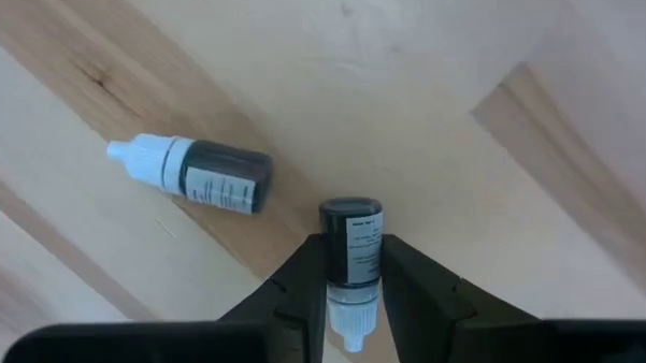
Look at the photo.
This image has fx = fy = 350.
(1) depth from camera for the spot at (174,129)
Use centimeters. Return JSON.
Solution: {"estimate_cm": 11.5}
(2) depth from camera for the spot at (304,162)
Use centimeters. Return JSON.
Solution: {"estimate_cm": 11.6}
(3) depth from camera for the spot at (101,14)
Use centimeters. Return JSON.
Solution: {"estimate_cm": 11.0}
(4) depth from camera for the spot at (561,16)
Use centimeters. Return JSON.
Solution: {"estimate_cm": 11.0}
